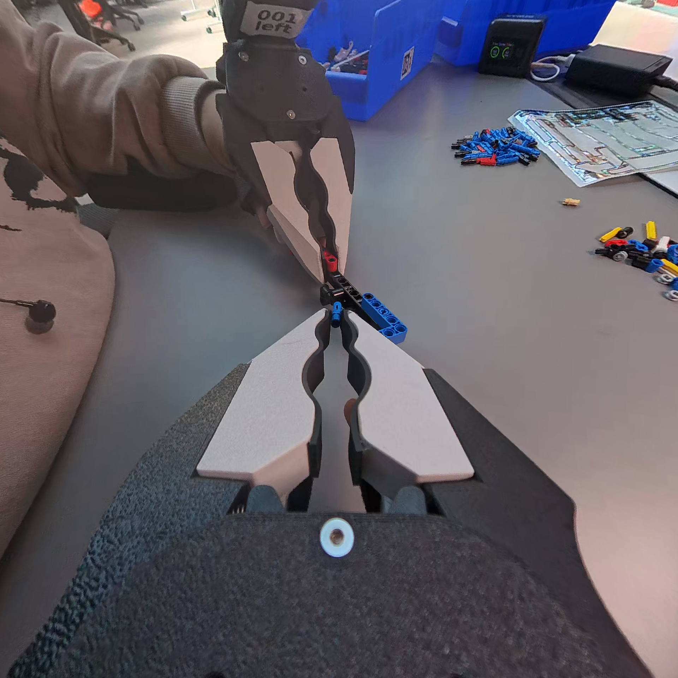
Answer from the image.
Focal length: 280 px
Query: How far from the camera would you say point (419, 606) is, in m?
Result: 0.042 m
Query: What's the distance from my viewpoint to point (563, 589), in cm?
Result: 4.7 cm
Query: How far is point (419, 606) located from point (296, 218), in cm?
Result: 20.0 cm
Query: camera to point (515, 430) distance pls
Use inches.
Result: 6.5 in
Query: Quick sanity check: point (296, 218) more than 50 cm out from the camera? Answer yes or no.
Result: no
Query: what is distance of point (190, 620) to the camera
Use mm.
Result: 41 mm
